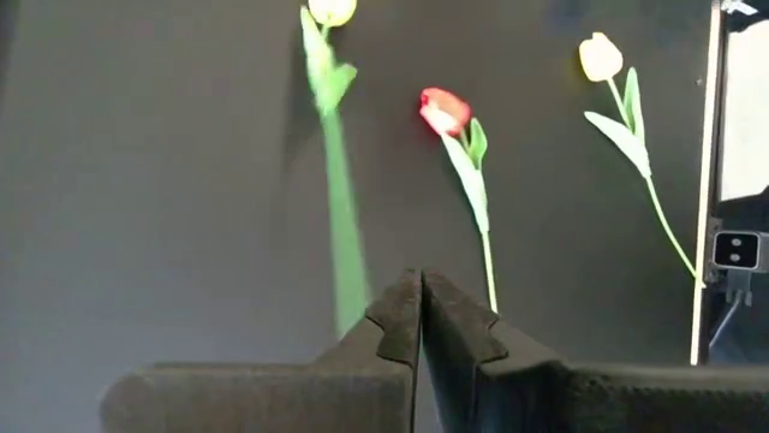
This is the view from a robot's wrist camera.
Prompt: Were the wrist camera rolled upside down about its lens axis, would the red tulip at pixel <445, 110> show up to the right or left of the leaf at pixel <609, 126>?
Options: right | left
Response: right

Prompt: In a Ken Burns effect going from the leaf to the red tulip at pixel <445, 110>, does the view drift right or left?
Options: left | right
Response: left

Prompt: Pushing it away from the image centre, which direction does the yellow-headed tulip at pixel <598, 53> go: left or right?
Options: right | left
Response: right

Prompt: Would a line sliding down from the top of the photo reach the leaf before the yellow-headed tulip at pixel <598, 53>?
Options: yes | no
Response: no

